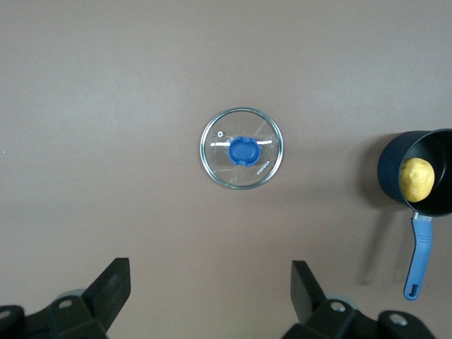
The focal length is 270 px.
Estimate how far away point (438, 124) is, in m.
0.584
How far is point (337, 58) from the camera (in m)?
0.557
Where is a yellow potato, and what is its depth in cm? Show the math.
Pixel: (418, 173)
Edge pixels: (417, 157), (417, 201)
Size in pixels = 201 - 157 = 44 px
Actual size ≈ 8.9 cm
Depth = focal length · actual size / size in pixels = 270 · 8.9 / 44 = 54.6 cm
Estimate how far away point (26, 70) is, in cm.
54.1
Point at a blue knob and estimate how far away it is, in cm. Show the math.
Pixel: (244, 148)
Edge pixels: (229, 149), (260, 153)
Size in pixels = √((260 - 229)² + (153 - 149)²) = 31 px
Actual size ≈ 5.9 cm
Depth = focal length · actual size / size in pixels = 270 · 5.9 / 31 = 51.4 cm
